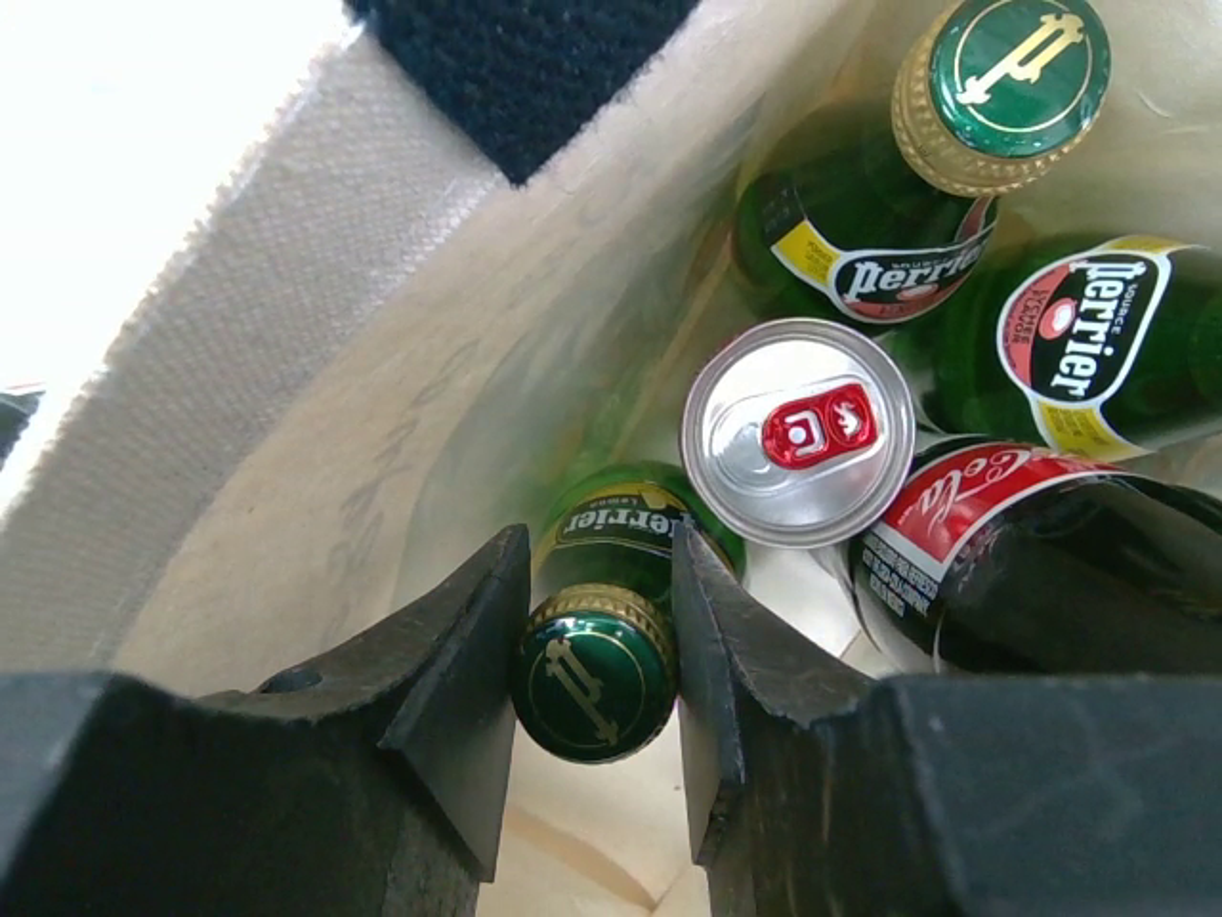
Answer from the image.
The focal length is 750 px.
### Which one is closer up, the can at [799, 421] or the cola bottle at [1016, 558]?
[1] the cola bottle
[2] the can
[1] the cola bottle

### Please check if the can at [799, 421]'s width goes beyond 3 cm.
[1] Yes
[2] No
[1] Yes

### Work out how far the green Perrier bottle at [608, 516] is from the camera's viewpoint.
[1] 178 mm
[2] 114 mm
[1] 178 mm

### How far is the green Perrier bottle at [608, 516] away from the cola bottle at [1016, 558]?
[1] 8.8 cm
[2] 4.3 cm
[1] 8.8 cm

